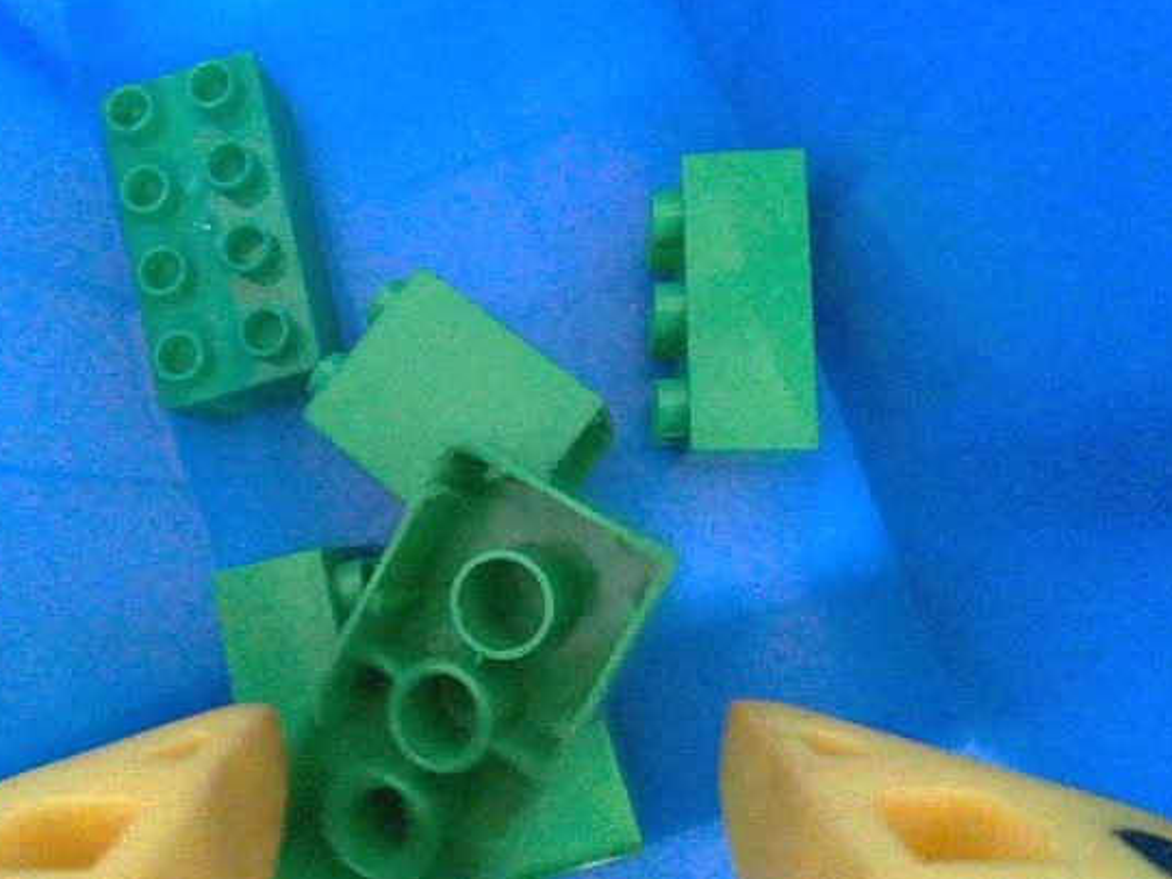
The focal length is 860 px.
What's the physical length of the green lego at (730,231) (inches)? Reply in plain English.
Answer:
At full length, the green lego at (730,231) measures close to 1.8 inches.
